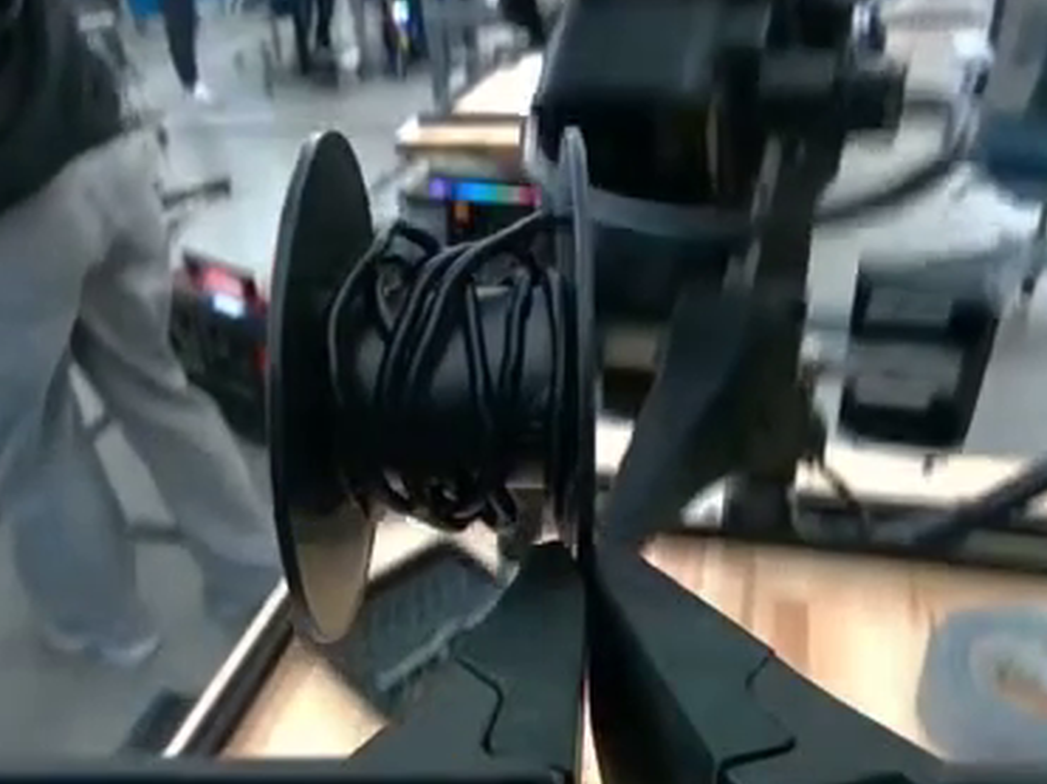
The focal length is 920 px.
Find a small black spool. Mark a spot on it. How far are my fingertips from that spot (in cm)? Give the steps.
Where the fingertips would meet: at (587, 587), depth ≈ 11.0 cm
Small black spool: at (430, 390), depth ≈ 12.2 cm
Ahead = object depth - fingertip depth = 12.2 - 11.0 = 1.2 cm
Right of the fingertips ≈ -2.0 cm
Down from the fingertips ≈ -2.4 cm
Distance = √(ahead² + right² + down²) = √(1.2² + (-2.0)² + (-2.4)²) = 3.3 cm
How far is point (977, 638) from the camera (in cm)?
65.2
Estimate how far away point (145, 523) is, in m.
2.20
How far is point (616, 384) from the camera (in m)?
0.26
